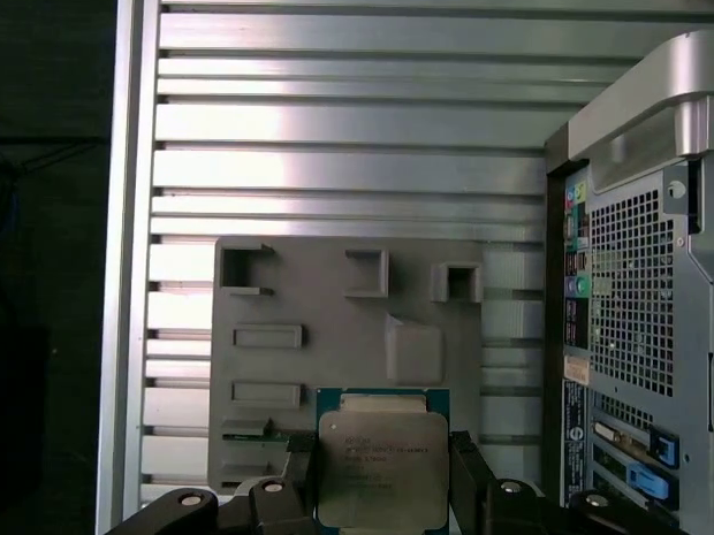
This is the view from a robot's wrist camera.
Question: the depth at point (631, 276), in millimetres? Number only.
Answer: 275

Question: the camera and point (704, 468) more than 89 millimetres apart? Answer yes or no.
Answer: yes

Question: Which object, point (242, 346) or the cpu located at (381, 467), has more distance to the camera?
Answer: point (242, 346)

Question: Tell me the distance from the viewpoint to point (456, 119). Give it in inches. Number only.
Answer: 15.2

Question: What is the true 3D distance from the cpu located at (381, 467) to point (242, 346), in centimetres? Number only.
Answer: 24.3

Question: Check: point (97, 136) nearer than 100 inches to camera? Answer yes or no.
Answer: yes

